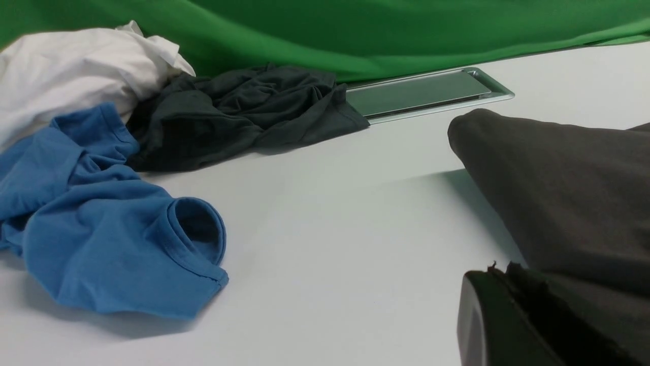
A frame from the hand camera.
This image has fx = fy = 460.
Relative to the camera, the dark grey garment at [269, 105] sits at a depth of 0.516 m.
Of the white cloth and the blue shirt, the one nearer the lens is the blue shirt.
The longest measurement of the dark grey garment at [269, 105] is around 0.244 m.
